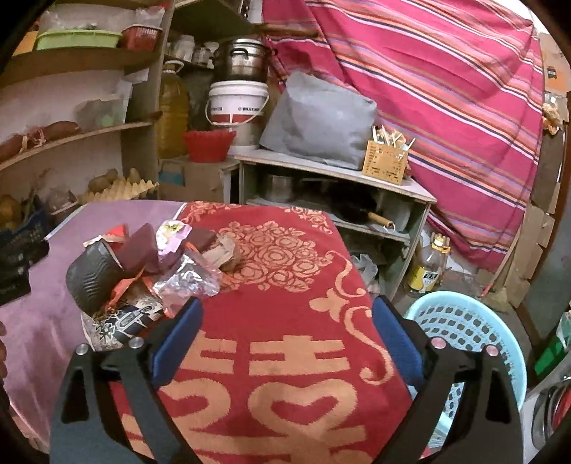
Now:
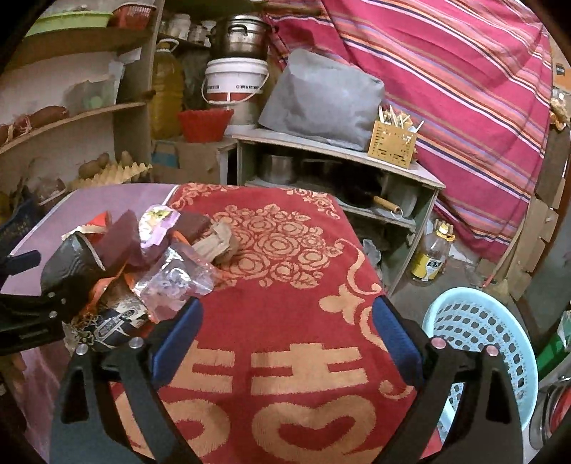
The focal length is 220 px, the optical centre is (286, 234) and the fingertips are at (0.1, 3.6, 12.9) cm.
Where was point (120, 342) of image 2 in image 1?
[138, 332]
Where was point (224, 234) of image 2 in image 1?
[228, 246]
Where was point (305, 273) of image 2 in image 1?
[298, 279]
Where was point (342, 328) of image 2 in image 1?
[328, 324]
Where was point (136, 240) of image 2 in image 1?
[154, 248]
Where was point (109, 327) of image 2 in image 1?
[129, 319]
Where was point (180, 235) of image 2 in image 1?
[191, 246]
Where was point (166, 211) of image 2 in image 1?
[180, 225]
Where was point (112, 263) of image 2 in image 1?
[132, 267]
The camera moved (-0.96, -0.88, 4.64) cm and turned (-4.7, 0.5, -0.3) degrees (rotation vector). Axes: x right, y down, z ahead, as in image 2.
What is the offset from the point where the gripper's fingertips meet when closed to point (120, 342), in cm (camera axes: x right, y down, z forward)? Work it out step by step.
Same point in image 1: (138, 332)
Lens distortion: too large to triangulate
Depth ≈ 13.8 cm
Right of the camera ≈ -15.1 cm
Down from the camera ≈ 9.8 cm
From the fingertips = (right, down, depth) - fingertips = (-15.1, 9.8, 13.8) - (0.1, 3.6, 12.9) = (-15.2, 6.2, 0.9) cm
If I closed now, would that point be between the fingertips? no
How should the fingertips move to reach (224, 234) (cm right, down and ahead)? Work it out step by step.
Same point in image 1: (228, 246)
Lens distortion: small
Without the rotation = (228, 246) rotated by (4.7, -0.5, 0.3) degrees = (226, 228)
Disparity in y = 228 - 234 = -6 px, too small to triangulate
Depth ≈ 25.2 cm
Right of the camera ≈ -7.3 cm
Down from the camera ≈ 0.0 cm
From the fingertips = (right, down, depth) - fingertips = (-7.3, 0.0, 25.2) - (0.1, 3.6, 12.9) = (-7.4, -3.6, 12.3) cm
If I closed now, would that point be between the fingertips? no
